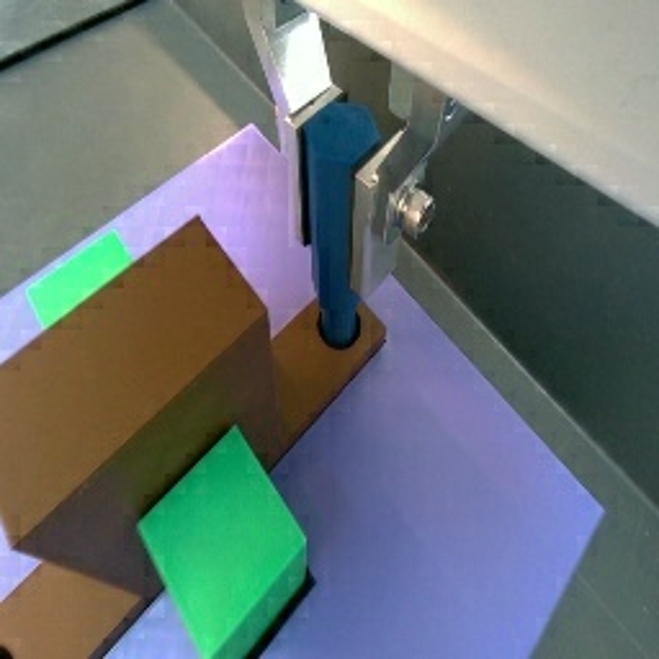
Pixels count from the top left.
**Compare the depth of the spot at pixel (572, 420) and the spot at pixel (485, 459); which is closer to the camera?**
spot at pixel (485, 459)

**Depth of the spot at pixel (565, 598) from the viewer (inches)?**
8

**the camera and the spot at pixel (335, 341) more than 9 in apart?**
No

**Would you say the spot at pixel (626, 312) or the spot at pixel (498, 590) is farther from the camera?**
spot at pixel (626, 312)

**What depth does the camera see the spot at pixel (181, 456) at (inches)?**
4

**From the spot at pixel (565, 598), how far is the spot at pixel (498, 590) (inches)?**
3

